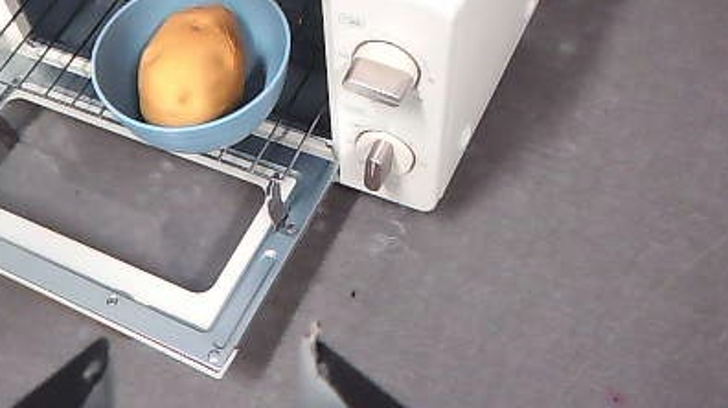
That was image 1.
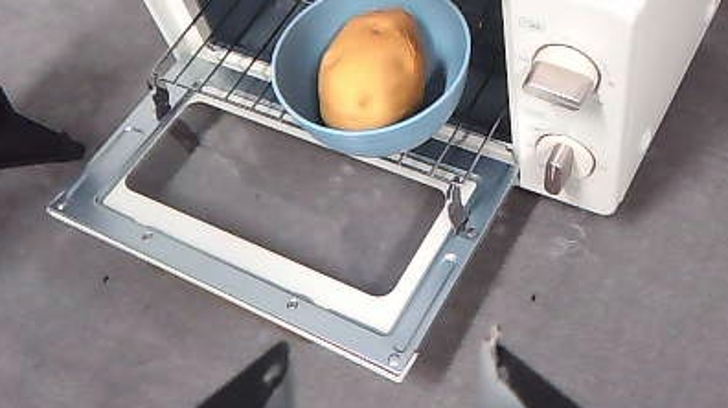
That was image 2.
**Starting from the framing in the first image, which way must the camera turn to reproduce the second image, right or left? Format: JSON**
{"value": "left"}

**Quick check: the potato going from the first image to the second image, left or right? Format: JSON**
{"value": "right"}

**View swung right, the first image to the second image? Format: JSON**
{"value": "no"}

